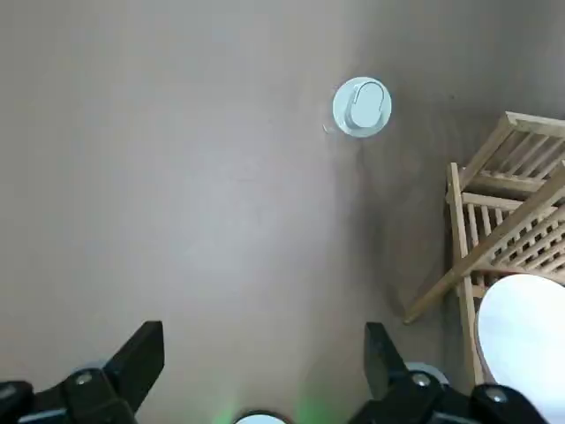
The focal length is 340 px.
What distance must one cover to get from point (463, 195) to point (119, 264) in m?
0.624

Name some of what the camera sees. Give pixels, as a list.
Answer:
- rack [503, 222]

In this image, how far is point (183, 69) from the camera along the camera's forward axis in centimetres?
56.7

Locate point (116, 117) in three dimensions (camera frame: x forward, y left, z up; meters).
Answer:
(0.590, 0.291, 0.172)

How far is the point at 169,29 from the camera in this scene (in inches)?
21.81

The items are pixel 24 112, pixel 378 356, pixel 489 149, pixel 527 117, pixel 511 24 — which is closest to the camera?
pixel 378 356

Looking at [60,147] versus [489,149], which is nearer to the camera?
[489,149]

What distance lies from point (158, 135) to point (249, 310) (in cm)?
36.0

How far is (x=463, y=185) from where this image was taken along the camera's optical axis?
0.548m

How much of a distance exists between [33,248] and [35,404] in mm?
689

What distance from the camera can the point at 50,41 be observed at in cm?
56.7

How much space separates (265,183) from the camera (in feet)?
1.977

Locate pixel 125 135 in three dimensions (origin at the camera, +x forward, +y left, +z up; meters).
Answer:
(0.595, 0.276, 0.142)

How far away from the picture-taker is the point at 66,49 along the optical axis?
22.38 inches

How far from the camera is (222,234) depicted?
0.627 meters

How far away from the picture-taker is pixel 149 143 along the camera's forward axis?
0.596 metres

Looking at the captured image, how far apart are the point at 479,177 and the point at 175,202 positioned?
1.684ft

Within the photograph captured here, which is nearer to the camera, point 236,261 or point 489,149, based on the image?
point 489,149
